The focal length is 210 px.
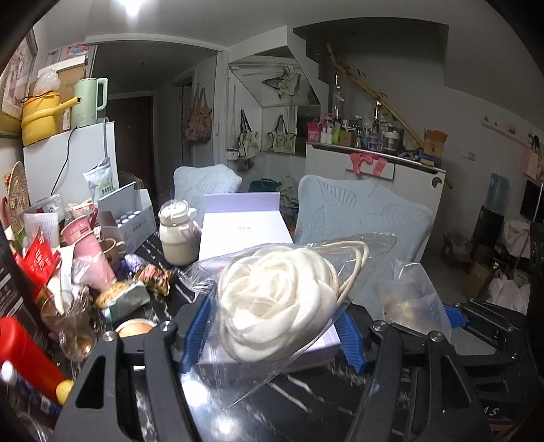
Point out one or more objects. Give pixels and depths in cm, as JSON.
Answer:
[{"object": "black marble-patterned table", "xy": [306, 401], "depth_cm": 22.2}, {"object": "lavender cardboard gift box", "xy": [243, 235], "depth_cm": 51.7}]

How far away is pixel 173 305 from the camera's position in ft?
1.27

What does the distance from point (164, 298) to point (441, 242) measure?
2.78m

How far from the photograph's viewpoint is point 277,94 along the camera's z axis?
7.156ft

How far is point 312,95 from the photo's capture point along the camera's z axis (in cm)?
245.8

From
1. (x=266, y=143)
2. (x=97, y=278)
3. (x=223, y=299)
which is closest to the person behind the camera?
(x=223, y=299)

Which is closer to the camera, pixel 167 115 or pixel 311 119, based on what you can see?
pixel 311 119

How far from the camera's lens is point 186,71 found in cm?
197.9

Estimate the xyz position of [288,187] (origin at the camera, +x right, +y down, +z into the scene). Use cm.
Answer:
(18.2, -45.1, 220.8)

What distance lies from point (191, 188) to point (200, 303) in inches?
31.13

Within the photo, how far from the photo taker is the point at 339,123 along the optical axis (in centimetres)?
161.2

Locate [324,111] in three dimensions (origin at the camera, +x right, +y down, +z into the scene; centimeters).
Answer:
(51.7, -115.2, 174.3)

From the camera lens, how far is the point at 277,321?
3.16 inches

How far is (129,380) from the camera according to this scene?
5.1 cm

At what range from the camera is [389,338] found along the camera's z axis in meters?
0.07

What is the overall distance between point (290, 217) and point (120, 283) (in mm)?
1851

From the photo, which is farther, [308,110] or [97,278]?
[308,110]

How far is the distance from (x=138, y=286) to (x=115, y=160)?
0.75 meters
